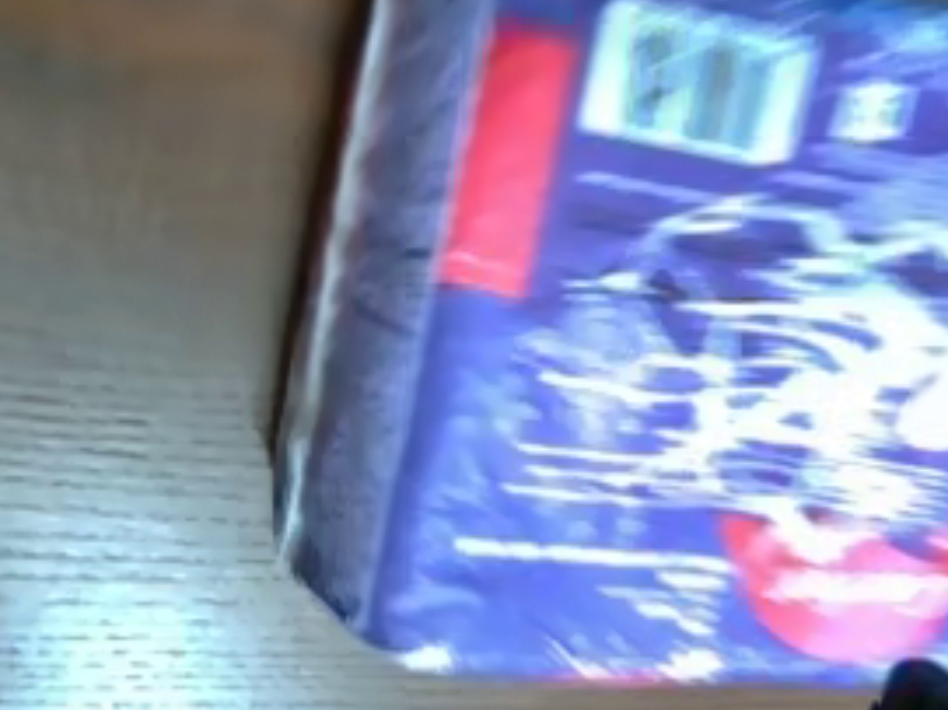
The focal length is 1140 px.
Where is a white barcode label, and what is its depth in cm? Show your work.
Pixel: (697, 89)
Opposite edges: (685, 148), (712, 14)
Size in the image = sqrt((712 - 685)^2 + (148 - 14)^2) = 137 px
Actual size ≈ 2.1 cm
Depth = focal length * actual size / size in the image = 1140 * 2.1 / 137 = 17.5 cm
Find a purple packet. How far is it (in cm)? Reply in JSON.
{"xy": [729, 183], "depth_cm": 18.0}
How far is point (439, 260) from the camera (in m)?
0.174
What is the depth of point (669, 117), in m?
0.175
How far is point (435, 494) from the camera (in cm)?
18.0
